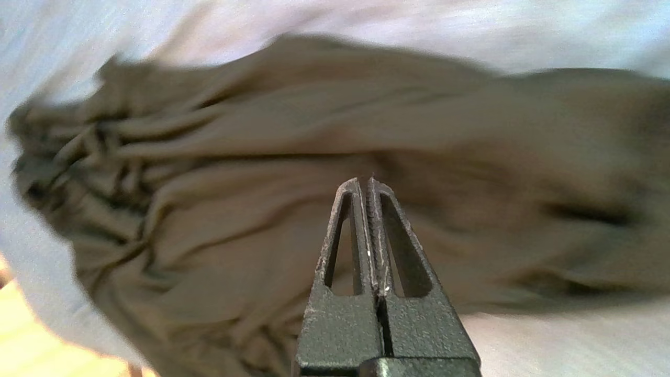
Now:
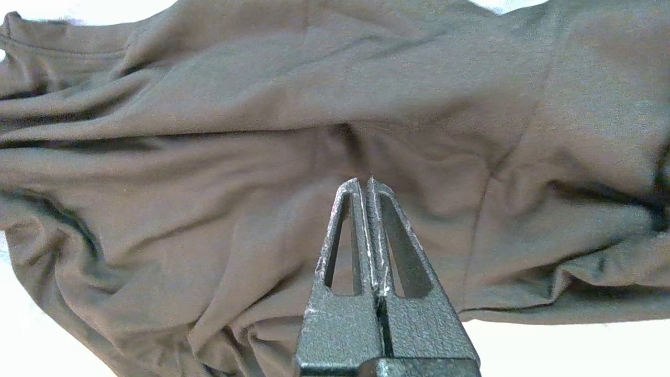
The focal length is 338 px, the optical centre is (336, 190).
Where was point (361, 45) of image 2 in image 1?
[398, 97]
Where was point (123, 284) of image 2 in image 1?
[175, 284]
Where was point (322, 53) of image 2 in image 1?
[367, 101]
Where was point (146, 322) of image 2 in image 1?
[195, 317]
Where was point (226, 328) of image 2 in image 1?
[264, 324]
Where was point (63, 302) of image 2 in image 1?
[116, 302]
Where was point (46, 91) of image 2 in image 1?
[129, 118]
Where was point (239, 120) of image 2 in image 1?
[297, 148]
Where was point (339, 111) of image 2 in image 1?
[380, 145]
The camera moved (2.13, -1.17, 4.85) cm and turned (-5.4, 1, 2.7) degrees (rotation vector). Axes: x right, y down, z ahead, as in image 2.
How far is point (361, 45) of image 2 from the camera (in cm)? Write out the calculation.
Same point in image 1: (398, 97)
Lens distortion: small
With the camera's turn undone = (398, 97) rotated by (5.4, -1, -2.7) degrees = (388, 59)
Parallax in x = 388 - 361 = 27 px
Pixels from centre = 388 - 336 = 52 px
Depth = (focal length * move right - pixels from centre * move ahead) / parallax = (338 * 2.13 - 52 * 4.85) / 27 = (719.94 - 252.2) / 27 = 467.74 / 27 = 17.3 cm
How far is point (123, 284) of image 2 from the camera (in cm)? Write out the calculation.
Same point in image 1: (175, 284)
Lens distortion: small
With the camera's turn undone = (175, 284) rotated by (5.4, -1, -2.7) degrees = (175, 259)
Parallax in x = 175 - 123 = 52 px
Pixels from centre = 175 - 336 = -161 px
Depth = (focal length * move right - pixels from centre * move ahead) / parallax = (338 * 2.13 - (-161) * 4.85) / 52 = (719.94 - (-780.85)) / 52 = 1500.79 / 52 = 28.9 cm
